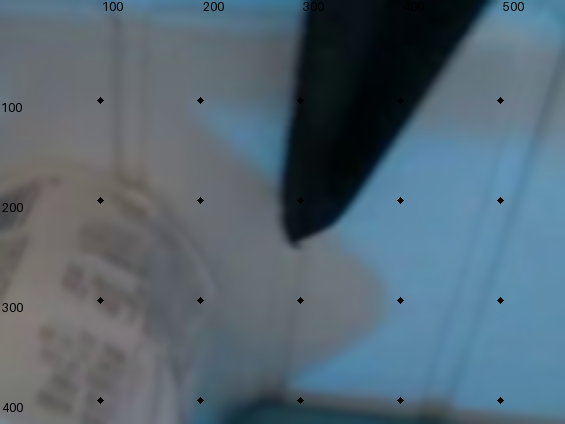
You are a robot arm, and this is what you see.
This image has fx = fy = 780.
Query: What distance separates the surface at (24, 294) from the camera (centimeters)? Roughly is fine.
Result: 10 centimeters.
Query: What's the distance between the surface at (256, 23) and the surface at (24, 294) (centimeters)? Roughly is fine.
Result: 5 centimeters.
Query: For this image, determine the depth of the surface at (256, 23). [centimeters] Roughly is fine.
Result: 11 centimeters.
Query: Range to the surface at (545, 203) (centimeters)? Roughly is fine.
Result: 13 centimeters.
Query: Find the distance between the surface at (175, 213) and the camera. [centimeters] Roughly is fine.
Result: 13 centimeters.
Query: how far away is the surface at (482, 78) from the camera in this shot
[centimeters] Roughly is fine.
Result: 12 centimeters.
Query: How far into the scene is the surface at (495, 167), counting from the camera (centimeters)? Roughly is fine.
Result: 13 centimeters.
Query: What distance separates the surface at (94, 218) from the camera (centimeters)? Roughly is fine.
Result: 11 centimeters.
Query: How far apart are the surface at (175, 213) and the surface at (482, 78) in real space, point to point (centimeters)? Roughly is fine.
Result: 5 centimeters.
